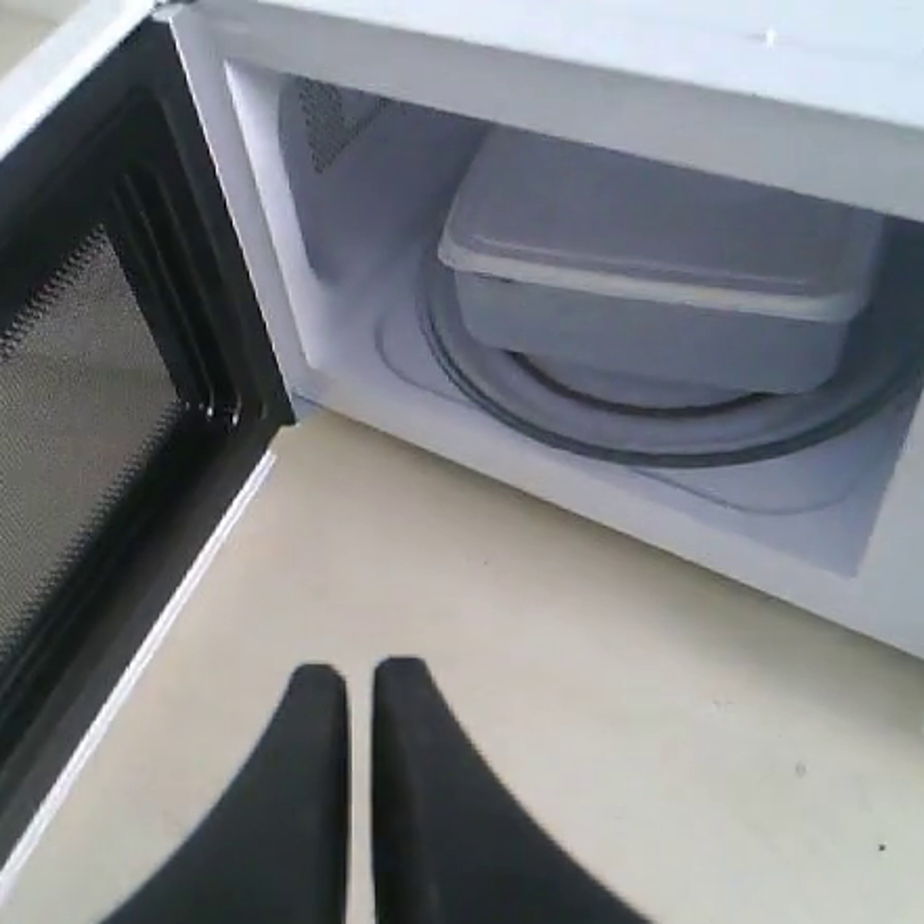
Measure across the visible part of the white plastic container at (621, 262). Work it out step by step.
Physical span: about 17.4 cm
Edges: (446, 225), (853, 316)
Span in pixels = sqrt((853 - 446)^2 + (316 - 225)^2) = 417 px
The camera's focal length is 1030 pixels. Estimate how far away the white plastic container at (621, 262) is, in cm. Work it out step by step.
Depth = focal length * physical span / span in pixels = 1030 * 17.4 / 417 = 43.0 cm
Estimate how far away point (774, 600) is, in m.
0.473
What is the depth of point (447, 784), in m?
0.086
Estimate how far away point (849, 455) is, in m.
0.442
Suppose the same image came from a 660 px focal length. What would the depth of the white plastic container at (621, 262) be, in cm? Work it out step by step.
Depth = focal length * physical span / span in pixels = 660 * 17.4 / 417 = 27.5 cm
